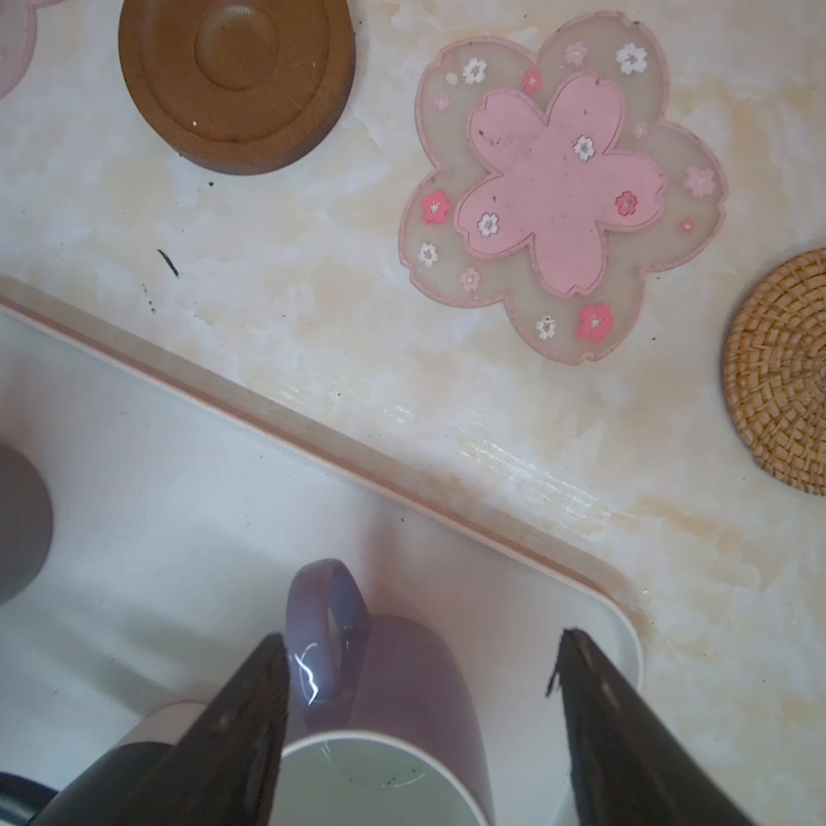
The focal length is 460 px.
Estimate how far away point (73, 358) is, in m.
0.221
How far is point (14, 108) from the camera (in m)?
0.226
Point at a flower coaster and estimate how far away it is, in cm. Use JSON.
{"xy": [570, 196], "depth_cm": 22.1}
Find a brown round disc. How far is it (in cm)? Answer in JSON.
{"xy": [235, 70], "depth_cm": 21.8}
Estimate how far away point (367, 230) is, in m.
0.223
